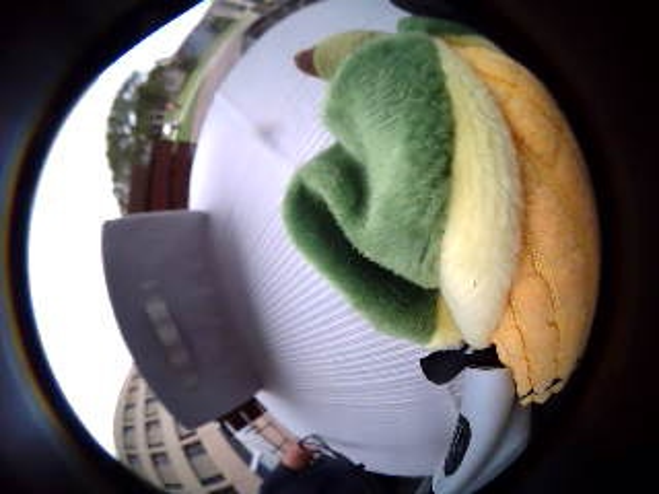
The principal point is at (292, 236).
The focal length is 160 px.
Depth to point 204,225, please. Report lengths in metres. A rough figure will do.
About 0.20 m
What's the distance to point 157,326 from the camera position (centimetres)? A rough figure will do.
About 13 cm
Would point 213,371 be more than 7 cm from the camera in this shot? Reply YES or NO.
YES
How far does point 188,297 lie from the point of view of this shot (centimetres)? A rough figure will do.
About 17 cm
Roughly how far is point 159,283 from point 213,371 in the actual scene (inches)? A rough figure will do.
About 6 in
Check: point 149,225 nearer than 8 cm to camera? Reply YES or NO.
NO
